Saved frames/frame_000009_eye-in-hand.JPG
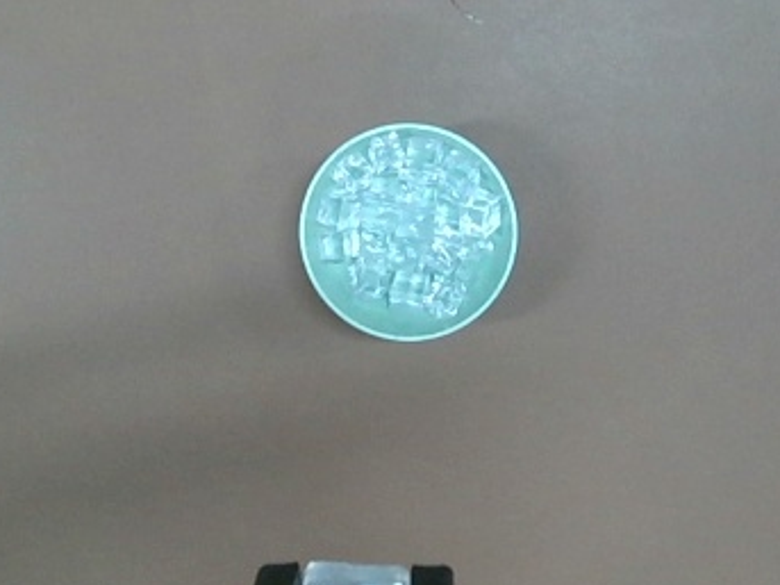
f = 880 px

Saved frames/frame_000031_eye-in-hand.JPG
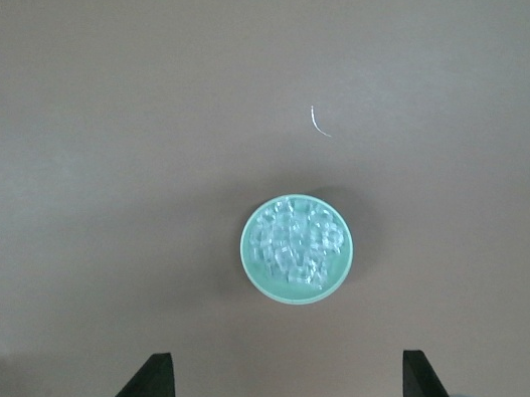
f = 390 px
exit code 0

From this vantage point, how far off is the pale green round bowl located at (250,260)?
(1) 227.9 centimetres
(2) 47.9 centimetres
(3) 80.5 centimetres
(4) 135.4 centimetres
(2)
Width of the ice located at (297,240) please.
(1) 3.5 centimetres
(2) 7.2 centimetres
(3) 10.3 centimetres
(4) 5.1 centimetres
(3)
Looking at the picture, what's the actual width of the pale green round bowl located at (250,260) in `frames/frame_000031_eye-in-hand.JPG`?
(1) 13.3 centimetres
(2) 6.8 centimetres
(1)
